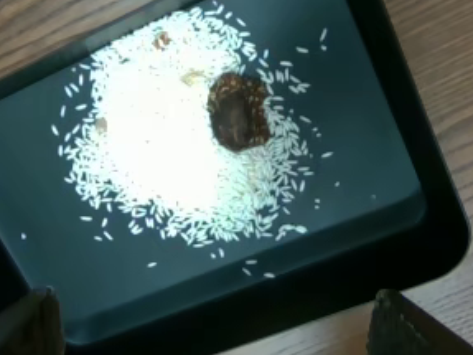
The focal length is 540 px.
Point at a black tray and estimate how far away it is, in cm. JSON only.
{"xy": [149, 321], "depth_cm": 34.3}
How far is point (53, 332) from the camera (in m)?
0.093
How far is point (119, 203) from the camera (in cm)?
32.3
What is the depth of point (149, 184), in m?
0.317
